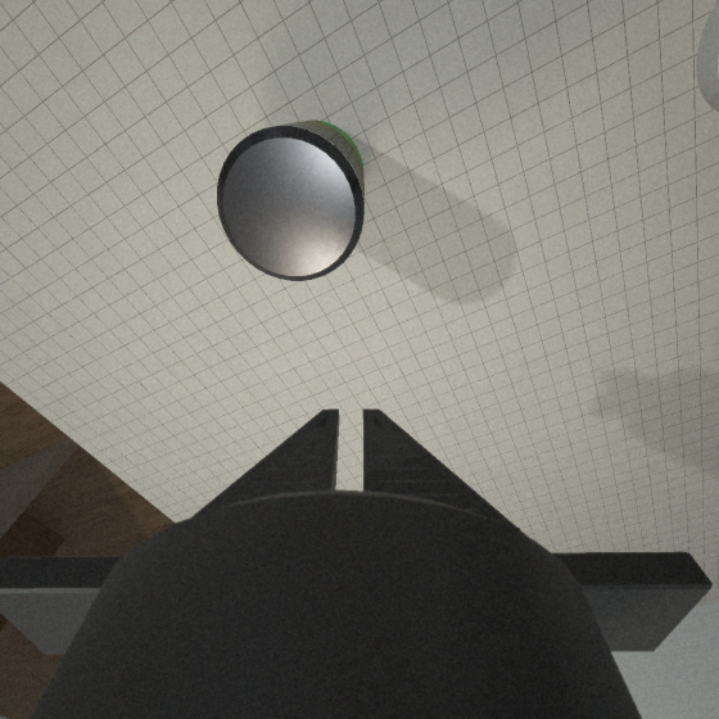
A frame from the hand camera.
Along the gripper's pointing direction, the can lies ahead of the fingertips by 91 millimeters.
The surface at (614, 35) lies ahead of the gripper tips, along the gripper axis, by 212 millimeters.
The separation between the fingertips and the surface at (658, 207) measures 307 millimeters.
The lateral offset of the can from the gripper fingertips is 26 millimeters to the left.
